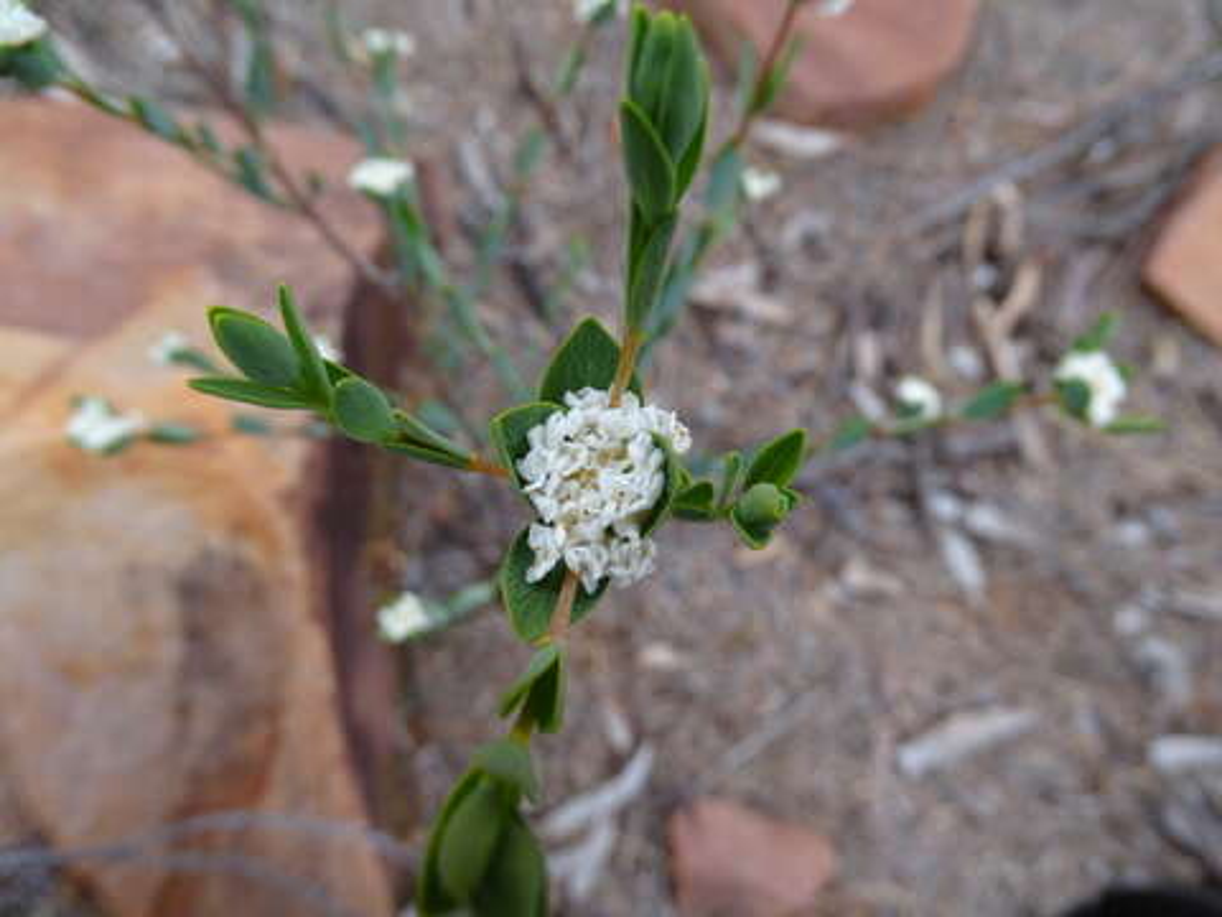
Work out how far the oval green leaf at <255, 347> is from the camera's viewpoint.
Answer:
around 4.5 inches
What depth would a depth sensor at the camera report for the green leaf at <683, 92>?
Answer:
around 4.2 inches
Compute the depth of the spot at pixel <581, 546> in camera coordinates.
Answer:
around 4.6 inches
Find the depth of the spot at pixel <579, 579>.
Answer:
around 4.7 inches
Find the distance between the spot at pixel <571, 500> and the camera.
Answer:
around 4.6 inches
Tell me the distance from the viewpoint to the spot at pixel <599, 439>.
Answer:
around 4.7 inches
